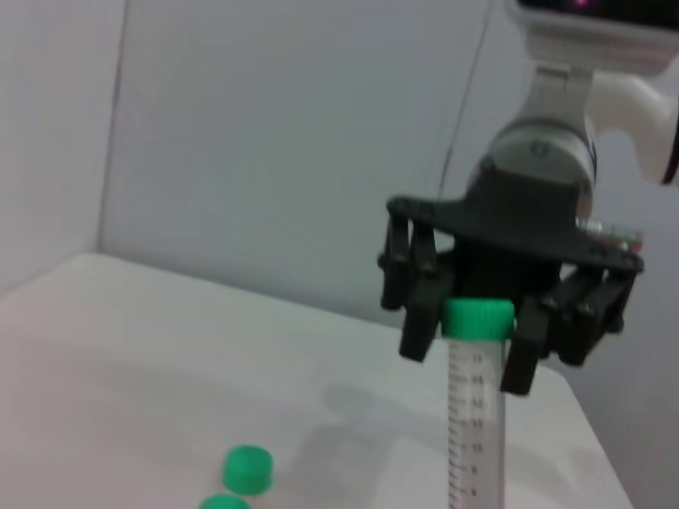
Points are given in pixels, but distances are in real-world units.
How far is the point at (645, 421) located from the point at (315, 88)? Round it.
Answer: 56 cm
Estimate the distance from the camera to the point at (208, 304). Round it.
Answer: 72 cm
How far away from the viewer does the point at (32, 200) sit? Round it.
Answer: 63 cm
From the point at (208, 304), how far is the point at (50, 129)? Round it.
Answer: 24 cm
